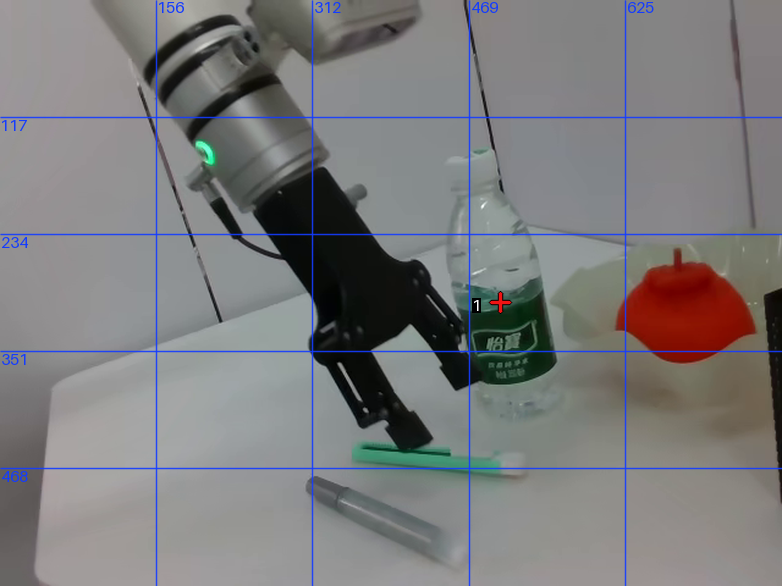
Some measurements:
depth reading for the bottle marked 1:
46.4 cm
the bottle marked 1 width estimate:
5.9 cm
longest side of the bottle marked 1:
18.0 cm
